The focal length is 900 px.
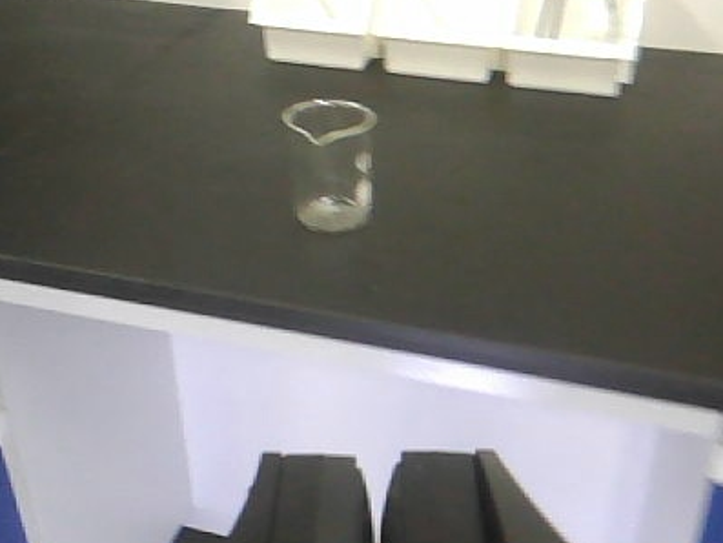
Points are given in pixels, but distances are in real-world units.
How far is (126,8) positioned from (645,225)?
91.6 cm

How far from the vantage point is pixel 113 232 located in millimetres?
783

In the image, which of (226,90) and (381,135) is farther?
(226,90)

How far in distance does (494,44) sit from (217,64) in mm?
355

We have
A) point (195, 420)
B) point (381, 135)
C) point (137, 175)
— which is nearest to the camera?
point (137, 175)

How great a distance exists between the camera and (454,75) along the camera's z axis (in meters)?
1.111

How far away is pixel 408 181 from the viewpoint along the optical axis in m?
0.866

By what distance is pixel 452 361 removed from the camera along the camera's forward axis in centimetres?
66.2

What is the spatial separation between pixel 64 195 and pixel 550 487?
2.234 feet

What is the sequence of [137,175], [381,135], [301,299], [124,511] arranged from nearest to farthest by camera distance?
1. [301,299]
2. [137,175]
3. [381,135]
4. [124,511]

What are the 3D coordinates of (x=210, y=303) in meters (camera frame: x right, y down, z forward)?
(-0.118, 0.025, 0.704)

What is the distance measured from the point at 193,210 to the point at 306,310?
0.195 m

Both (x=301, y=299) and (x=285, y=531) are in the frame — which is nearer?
(x=285, y=531)

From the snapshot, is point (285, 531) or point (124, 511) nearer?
point (285, 531)

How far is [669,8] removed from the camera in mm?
1200

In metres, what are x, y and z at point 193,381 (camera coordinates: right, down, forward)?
(-0.234, 0.155, 1.259)

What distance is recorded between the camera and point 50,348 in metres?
0.971

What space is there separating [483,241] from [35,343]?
49.0 centimetres

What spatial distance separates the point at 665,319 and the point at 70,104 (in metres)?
0.708

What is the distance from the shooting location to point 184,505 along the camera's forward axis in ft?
4.492

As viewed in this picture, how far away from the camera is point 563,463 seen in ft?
3.611

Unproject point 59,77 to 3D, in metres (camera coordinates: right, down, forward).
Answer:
(-0.372, -0.240, 1.119)

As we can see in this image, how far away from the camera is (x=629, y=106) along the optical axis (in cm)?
103.1
